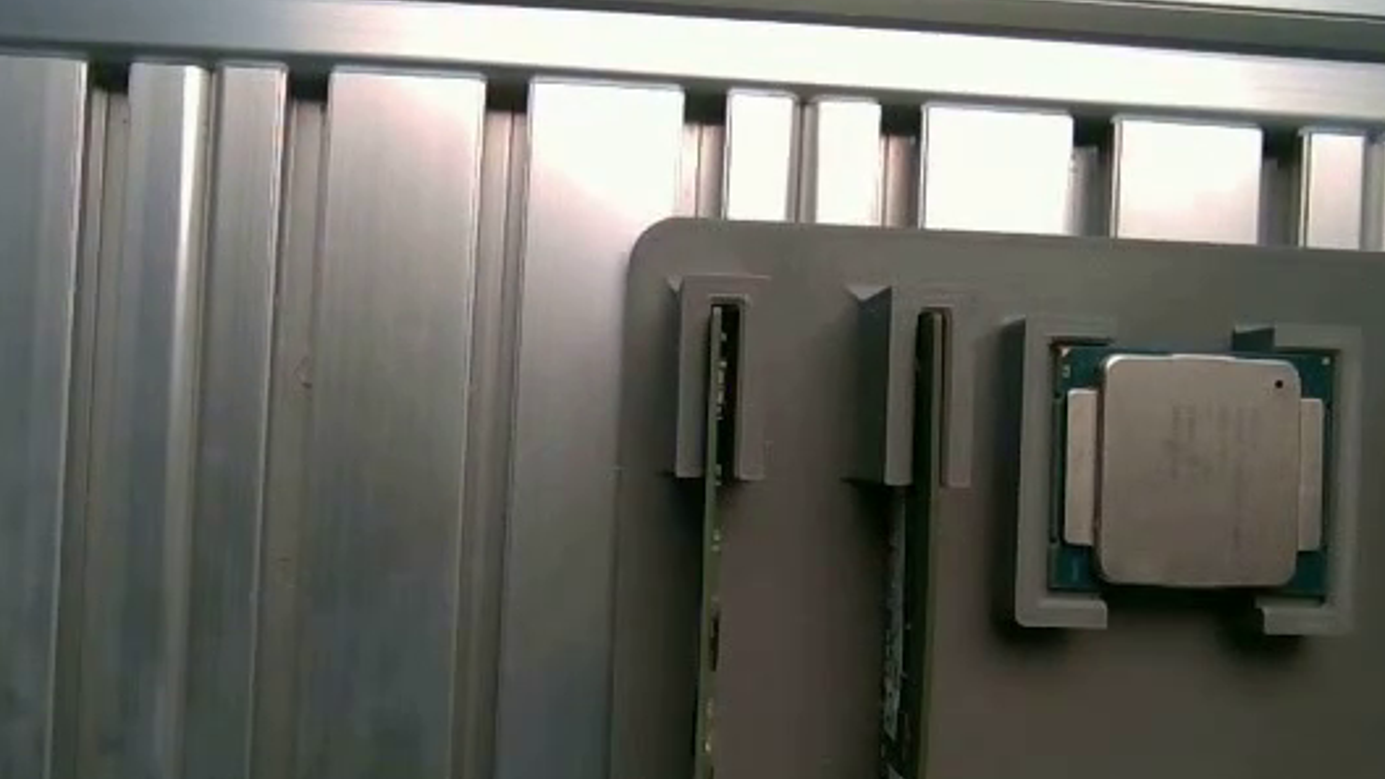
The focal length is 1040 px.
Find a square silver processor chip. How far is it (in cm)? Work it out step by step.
Pixel: (1200, 460)
Endpoints: (1195, 587), (1202, 359)
Apparent size = sqrt((1202 - 1195)**2 + (587 - 359)**2) = 228 px
Real size ~ 4.3 cm
Distance from the camera = focal length * real size / apparent size = 1040 * 4.3 / 228 = 19.6 cm
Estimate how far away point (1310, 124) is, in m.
0.216
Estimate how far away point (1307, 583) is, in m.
0.198
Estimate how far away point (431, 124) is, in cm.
20.7
